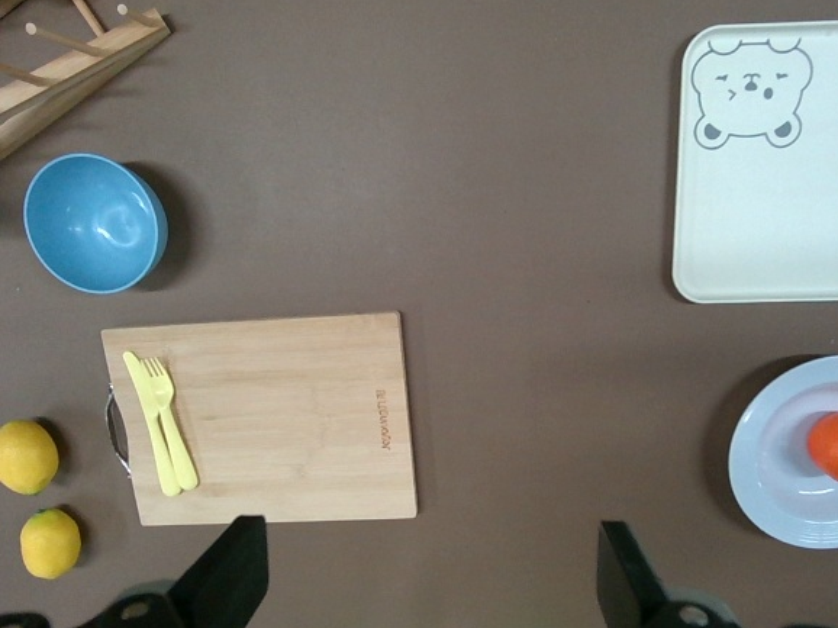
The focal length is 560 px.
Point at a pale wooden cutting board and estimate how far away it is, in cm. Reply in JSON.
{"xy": [292, 409], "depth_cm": 62.0}
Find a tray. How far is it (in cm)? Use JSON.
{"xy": [803, 155], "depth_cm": 55.7}
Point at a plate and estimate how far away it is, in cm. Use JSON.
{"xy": [798, 503], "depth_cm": 61.9}
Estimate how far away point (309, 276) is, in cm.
60.2
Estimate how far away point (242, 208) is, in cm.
58.9
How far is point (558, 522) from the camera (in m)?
0.652
